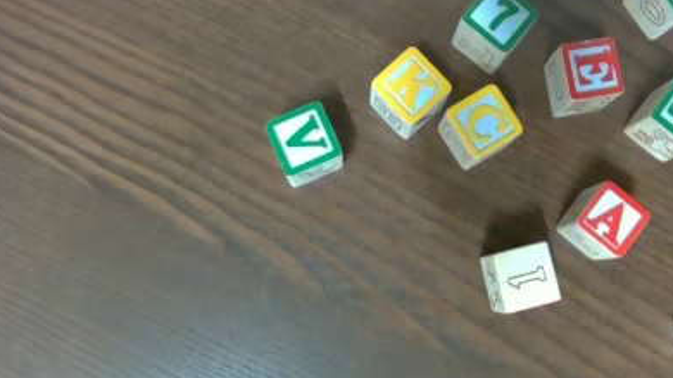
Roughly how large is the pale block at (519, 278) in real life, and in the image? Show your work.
Physical span ≈ 3.4 cm
Opposite edges: (487, 287), (554, 270)
Span in the image = √((554 − 487)² + (287 − 270)²) = 69 px
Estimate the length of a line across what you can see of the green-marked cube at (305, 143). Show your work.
Physical span ≈ 3.0 cm
Opposite edges: (278, 156), (334, 131)
Span in the image = √((334 − 278)² + (156 − 131)²) = 61 px
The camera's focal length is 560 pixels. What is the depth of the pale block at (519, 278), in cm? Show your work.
Distance from the camera = focal length × physical span / span in the image = 560 × 3.4 / 69 = 27.6 cm
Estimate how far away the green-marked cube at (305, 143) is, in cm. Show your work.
Distance from the camera = focal length × physical span / span in the image = 560 × 3.0 / 61 = 27.5 cm
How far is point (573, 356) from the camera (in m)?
0.307
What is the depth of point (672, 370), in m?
0.310
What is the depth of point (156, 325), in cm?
29.6
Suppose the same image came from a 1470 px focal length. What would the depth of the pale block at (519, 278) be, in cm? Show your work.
Distance from the camera = focal length × physical span / span in the image = 1470 × 3.4 / 69 = 72.4 cm
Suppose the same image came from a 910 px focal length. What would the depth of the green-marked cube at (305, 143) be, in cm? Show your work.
Distance from the camera = focal length × physical span / span in the image = 910 × 3.0 / 61 = 44.8 cm
